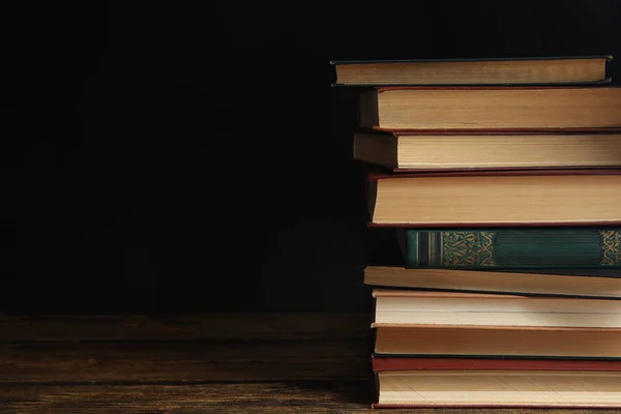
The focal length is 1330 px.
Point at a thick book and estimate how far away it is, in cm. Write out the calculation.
Pixel: (473, 71)
Edges: (334, 71), (605, 69)
Size in pixels = √((605 - 334)² + (71 - 69)²) = 271 px
Real size ≈ 20.0 cm
Depth = focal length · real size / size in pixels = 1330 · 20.0 / 271 = 98.2 cm
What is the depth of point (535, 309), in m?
0.967
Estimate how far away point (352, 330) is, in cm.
119.7
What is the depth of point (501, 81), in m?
0.976
